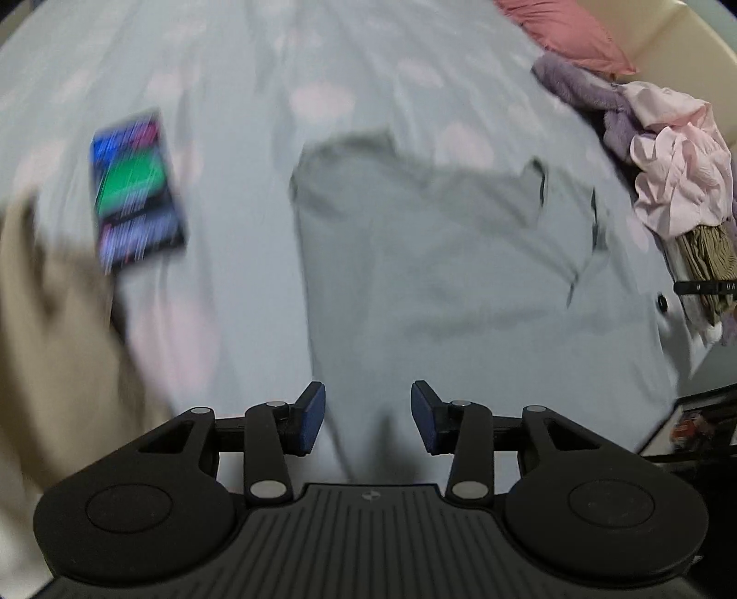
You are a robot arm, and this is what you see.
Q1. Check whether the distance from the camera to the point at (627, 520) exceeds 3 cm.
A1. Yes.

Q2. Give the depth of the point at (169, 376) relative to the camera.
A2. 21 cm.

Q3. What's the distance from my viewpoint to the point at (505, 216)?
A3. 34 cm.

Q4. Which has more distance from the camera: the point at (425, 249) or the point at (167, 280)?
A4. The point at (425, 249).

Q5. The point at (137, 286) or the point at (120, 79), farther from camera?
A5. The point at (120, 79).

